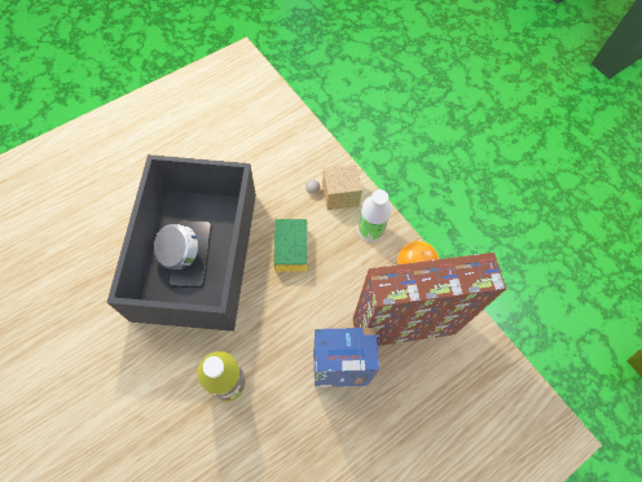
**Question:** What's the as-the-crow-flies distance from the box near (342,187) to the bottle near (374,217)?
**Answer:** 11.0 cm.

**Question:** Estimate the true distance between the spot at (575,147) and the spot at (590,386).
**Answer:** 109.5 cm.

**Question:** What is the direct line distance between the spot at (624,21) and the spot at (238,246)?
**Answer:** 228.5 cm.

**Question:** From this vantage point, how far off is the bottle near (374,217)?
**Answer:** 92.7 cm.

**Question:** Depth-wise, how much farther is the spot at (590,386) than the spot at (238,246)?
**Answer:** 92.4 cm.

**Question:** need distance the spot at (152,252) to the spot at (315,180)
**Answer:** 36.5 cm.

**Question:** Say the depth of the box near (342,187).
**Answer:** 99.5 cm.

